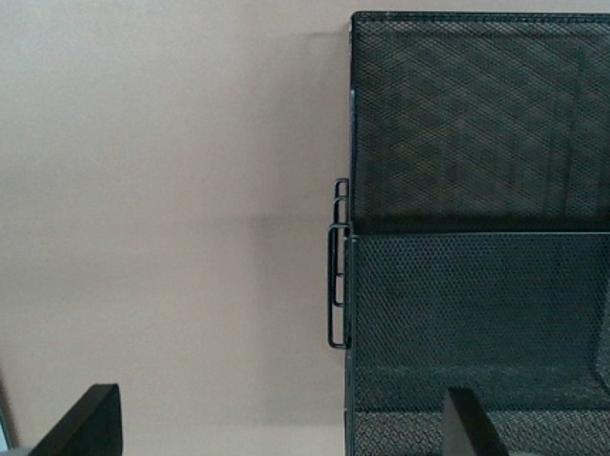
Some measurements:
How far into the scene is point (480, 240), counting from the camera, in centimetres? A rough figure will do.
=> Close to 35 centimetres.
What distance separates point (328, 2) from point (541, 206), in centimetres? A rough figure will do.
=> Best guess: 25 centimetres.
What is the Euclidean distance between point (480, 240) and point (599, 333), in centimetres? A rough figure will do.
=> ~24 centimetres
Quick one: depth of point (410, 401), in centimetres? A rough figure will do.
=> I'd estimate 51 centimetres.
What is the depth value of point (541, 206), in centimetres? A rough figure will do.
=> It's about 48 centimetres away.
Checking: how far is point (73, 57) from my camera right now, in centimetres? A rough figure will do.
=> Roughly 45 centimetres from the viewpoint.
